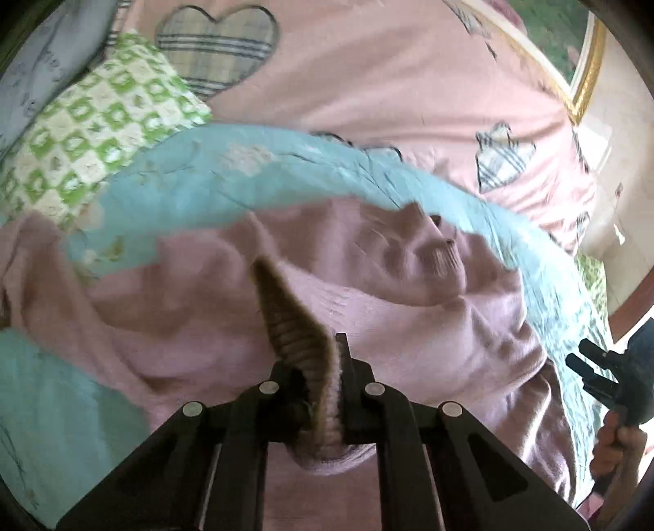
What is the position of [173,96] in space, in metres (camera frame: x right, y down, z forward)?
(-0.227, -0.271, 0.263)

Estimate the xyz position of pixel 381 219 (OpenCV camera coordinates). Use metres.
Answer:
(0.071, -0.065, 0.294)

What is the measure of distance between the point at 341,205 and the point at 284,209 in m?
0.062

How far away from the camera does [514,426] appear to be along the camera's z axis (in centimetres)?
18.1

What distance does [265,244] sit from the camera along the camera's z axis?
22.4 centimetres

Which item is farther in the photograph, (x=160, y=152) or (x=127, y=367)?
(x=160, y=152)

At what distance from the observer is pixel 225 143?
0.303m

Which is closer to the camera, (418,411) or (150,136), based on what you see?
(418,411)

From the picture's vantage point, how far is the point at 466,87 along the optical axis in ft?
0.926

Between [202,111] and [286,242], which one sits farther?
[202,111]

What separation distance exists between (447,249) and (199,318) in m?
0.277

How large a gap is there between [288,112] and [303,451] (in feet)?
1.367

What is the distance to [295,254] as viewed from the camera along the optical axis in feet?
0.743

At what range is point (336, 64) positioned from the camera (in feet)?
0.897

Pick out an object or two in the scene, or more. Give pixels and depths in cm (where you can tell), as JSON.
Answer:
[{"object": "light blue quilt", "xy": [195, 171], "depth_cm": 26.5}, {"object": "small pink knit garment", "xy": [368, 310]}, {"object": "green-and-white patterned cloth", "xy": [94, 123]}]

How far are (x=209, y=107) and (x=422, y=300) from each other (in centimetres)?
42.4

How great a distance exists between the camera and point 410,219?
29.0cm

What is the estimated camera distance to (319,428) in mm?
69
